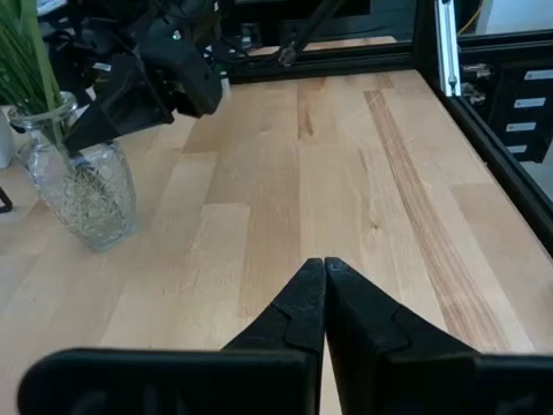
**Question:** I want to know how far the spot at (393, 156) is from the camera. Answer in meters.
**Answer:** Somewhere near 0.403m.

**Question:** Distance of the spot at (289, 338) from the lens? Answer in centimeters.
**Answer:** That's 6.1cm.

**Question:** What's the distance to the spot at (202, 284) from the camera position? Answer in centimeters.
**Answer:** It's 29.0cm away.

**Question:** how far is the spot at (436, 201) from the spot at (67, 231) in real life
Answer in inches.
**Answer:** Just about 13.7in.

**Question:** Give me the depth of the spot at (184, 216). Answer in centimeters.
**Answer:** Depth: 35.8cm.

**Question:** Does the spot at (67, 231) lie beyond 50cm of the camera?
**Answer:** No

